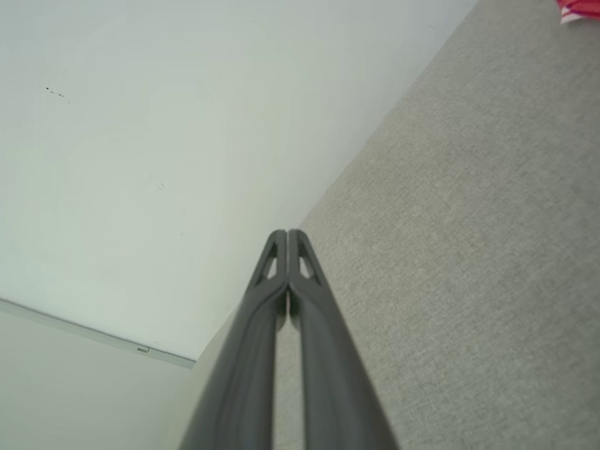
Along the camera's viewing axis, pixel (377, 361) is 21.8 cm out.
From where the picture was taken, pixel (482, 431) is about 15.0 cm away.
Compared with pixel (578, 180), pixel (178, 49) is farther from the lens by 36.4 cm.
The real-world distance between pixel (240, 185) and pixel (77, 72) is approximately 37.4 cm.
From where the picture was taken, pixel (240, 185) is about 68.0 cm away.
